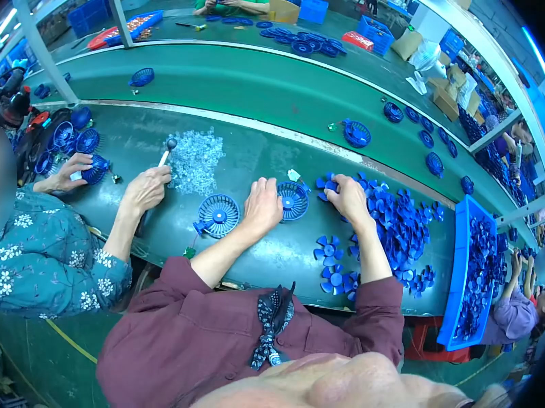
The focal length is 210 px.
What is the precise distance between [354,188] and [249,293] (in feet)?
0.960

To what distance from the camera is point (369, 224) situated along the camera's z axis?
1.301 feet

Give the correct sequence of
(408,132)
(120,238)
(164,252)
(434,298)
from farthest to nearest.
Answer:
(408,132) > (434,298) > (164,252) > (120,238)

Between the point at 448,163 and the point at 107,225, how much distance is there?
1.225 m

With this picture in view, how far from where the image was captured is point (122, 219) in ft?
1.113

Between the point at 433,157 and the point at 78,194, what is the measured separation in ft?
4.010

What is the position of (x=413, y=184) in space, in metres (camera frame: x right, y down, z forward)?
(0.476, -0.067, 0.589)

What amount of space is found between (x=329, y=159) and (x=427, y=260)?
0.461 m

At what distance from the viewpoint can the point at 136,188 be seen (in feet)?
1.168

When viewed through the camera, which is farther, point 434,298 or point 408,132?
point 408,132

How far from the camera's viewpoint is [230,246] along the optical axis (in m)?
0.384

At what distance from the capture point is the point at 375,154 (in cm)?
59.0

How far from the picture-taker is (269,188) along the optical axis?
0.429 metres

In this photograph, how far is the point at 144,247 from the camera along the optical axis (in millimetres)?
413

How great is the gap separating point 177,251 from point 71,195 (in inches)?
15.07

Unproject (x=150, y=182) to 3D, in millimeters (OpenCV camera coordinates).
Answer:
(-246, -46, 373)

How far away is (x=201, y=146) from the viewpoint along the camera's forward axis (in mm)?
506

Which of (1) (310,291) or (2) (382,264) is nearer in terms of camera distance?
(2) (382,264)

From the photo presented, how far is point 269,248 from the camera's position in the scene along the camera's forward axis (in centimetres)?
46.3

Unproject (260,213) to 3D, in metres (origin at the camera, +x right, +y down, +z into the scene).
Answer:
(-0.024, 0.018, 0.403)

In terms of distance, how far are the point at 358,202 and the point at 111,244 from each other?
20.43 inches

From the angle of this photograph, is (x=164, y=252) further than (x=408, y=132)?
No

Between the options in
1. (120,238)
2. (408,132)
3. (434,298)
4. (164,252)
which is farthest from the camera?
(408,132)
